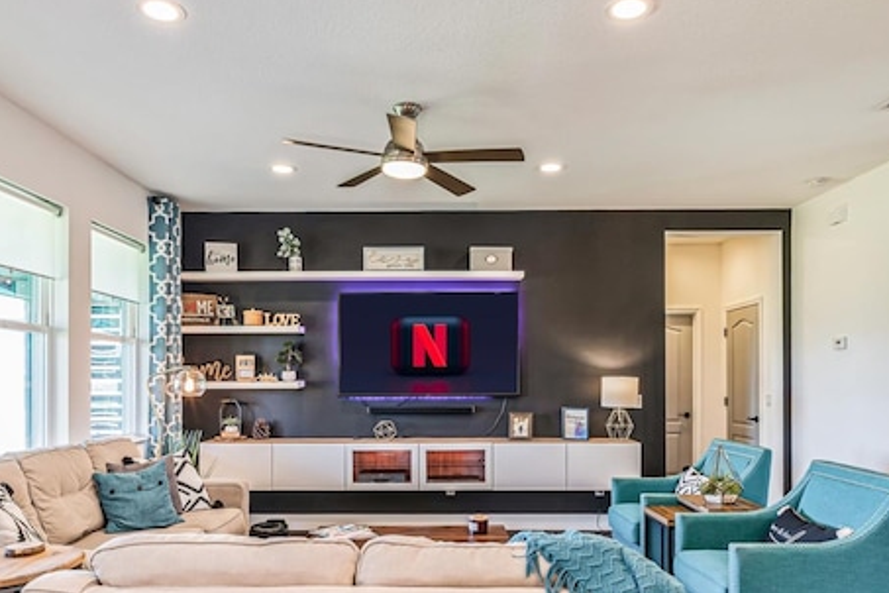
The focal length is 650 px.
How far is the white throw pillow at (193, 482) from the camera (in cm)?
435.5
